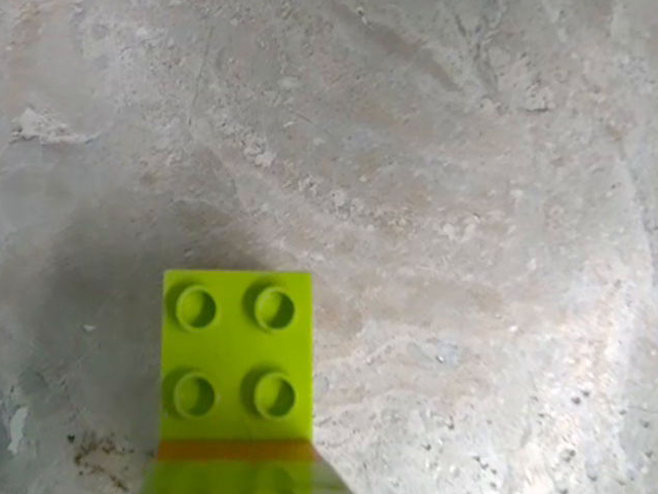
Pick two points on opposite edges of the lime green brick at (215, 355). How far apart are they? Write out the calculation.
Real size ≈ 3.5 cm
Opposite edges: (162, 354), (312, 357)
Apparent size = sqrt((312 - 162)^2 + (357 - 354)^2) = 150 px
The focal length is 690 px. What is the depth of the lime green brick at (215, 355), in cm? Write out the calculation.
Distance = focal length * real size / apparent size = 690 * 3.5 / 150 = 16.1 cm
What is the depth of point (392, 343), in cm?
19.8
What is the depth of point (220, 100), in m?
0.207
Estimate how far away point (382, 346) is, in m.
0.198
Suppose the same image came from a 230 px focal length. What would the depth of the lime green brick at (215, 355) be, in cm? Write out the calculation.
Distance = focal length * real size / apparent size = 230 * 3.5 / 150 = 5.4 cm
